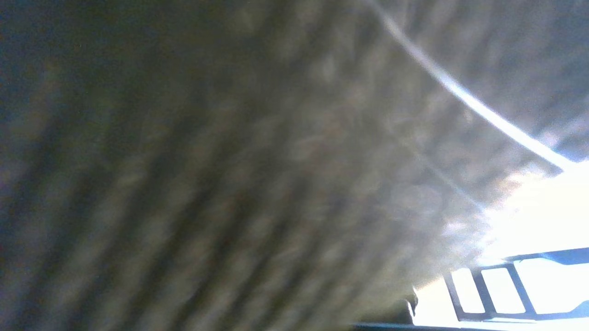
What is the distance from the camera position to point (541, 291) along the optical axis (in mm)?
378

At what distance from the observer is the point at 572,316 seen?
352mm

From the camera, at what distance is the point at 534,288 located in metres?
0.381
